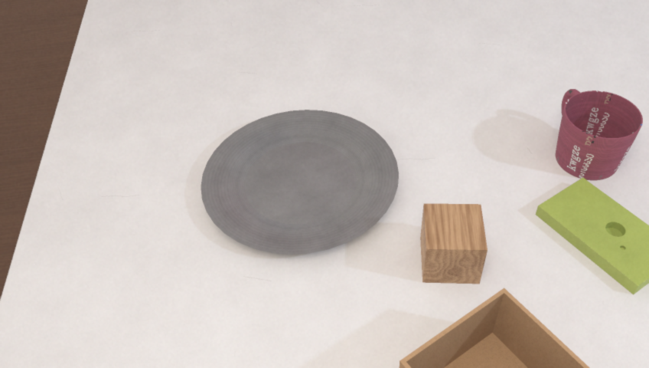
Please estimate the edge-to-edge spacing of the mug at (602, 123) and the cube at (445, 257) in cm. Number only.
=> 14.7
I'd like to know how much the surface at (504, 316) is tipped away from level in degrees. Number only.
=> 90
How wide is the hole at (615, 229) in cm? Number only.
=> 1.9
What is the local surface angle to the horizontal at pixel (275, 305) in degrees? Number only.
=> 0
